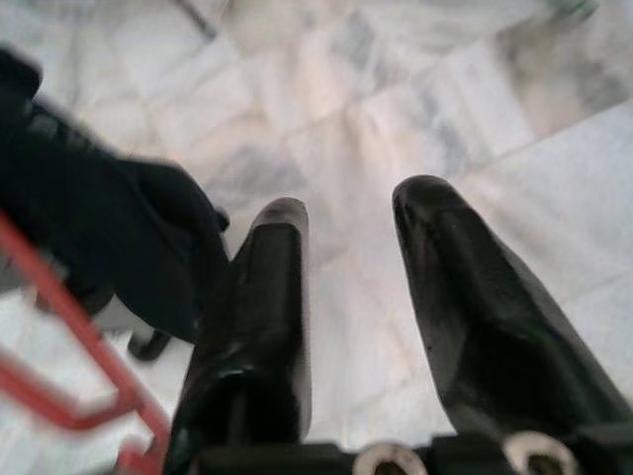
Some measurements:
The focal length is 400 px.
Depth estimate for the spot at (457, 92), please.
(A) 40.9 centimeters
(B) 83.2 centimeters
(B) 83.2 centimeters
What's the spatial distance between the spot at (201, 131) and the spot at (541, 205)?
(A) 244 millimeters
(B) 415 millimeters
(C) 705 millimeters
(C) 705 millimeters
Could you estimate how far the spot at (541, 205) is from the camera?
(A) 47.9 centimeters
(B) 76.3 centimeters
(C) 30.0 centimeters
(B) 76.3 centimeters
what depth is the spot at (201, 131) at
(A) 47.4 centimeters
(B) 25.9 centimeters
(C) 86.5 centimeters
(C) 86.5 centimeters
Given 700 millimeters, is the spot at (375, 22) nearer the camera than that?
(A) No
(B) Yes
(A) No
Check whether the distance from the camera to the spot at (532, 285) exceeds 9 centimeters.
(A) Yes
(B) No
(B) No
